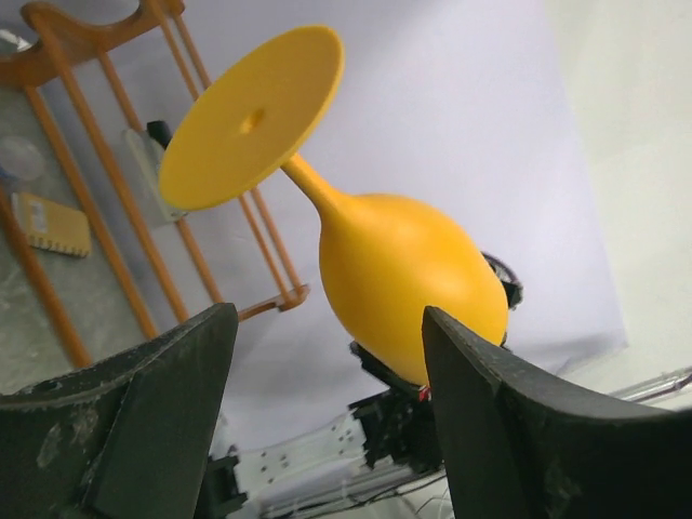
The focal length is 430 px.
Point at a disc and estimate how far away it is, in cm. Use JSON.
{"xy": [261, 110], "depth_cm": 12.8}
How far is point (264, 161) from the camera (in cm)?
11.2
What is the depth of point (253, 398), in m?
0.86
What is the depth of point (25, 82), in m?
0.65
